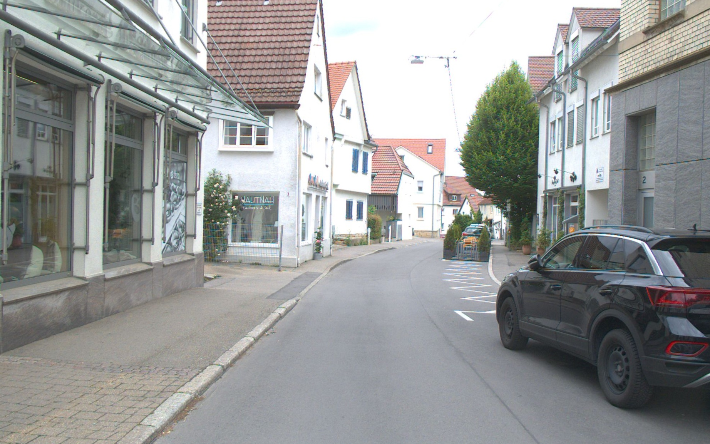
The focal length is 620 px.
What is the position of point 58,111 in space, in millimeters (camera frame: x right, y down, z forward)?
(-3916, -1390, 8247)

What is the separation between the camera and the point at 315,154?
22698 mm

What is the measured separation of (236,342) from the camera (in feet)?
25.3

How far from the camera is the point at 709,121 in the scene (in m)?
9.37

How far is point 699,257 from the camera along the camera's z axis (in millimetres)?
5114

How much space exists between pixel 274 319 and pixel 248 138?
15938mm

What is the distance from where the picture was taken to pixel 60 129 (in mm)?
7809

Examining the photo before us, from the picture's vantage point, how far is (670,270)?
17.2ft

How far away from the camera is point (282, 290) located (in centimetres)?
1408

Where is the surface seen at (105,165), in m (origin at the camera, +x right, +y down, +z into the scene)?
(-3.49, -0.76, 8.72)

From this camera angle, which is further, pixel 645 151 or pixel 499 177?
pixel 499 177

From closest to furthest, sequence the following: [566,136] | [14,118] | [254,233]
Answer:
[14,118]
[254,233]
[566,136]

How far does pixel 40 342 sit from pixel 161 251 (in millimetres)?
4004

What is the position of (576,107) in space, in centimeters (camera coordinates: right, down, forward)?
(956, -471, 2673)

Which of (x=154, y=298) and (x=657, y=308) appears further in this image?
(x=154, y=298)

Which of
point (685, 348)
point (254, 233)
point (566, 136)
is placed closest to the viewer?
point (685, 348)

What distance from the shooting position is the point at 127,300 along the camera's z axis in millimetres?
9572

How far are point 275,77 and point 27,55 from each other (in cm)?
1455

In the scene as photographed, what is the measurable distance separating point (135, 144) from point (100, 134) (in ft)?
5.27

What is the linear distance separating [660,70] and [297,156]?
1170 cm

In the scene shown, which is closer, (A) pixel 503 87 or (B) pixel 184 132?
(B) pixel 184 132

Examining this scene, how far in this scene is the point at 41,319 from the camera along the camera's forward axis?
7.13 m

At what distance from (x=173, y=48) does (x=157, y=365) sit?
361cm
